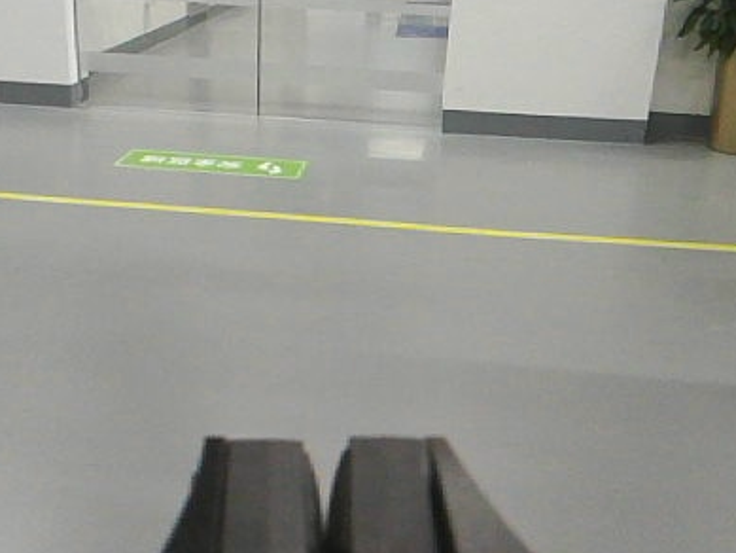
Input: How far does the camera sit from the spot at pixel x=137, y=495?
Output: 169 cm
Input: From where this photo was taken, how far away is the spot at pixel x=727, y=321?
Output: 255 cm
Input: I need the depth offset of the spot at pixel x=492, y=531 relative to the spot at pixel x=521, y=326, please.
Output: -236 cm
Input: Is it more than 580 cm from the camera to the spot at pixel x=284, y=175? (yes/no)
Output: No
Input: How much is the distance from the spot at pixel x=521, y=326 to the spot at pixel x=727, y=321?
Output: 57 cm
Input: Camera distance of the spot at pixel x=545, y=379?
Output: 219 cm
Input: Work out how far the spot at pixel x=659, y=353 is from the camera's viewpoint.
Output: 235 cm
